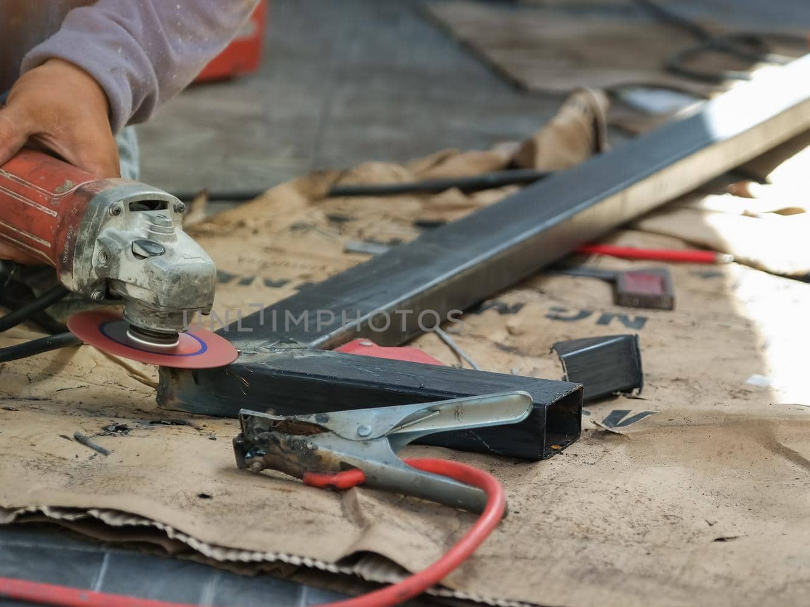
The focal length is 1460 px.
Prompt: Can you estimate how far the small red square object at [388, 352] is from the cutting disc at [130, 349]? Answer in millimeters.
Response: 186

Prompt: How far away from the viewer does the cutting disc at [130, 349] sit? Answer in millimeters.
Response: 880

Prompt: What is the depth value of the small red square object at [388, 352]? Answer in millimeters.
Response: 976

Prompt: Distance between the long metal bar at [375, 389] and the angle grinder at [96, 247] please
Answer in millimeters.
Response: 185

Prompt: How far away does the angle grinder sit from the point where this was shot? Answer in millimeters.
Response: 853

